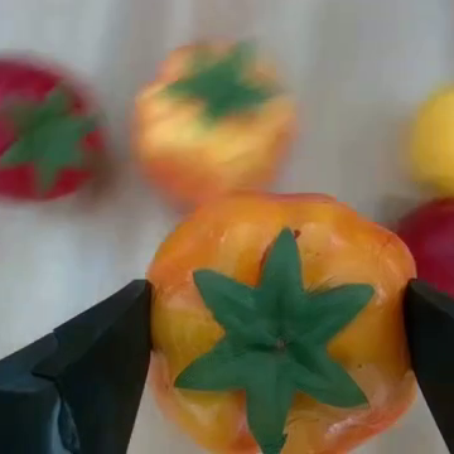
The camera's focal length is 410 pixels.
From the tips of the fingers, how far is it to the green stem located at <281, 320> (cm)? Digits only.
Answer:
1.9
